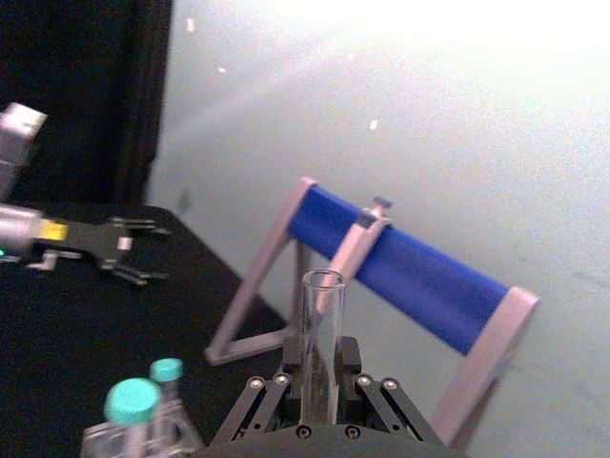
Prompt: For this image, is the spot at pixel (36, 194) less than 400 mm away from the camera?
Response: No.

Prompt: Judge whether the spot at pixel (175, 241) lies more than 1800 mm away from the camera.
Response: No.

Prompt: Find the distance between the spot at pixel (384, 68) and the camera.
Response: About 520 mm.

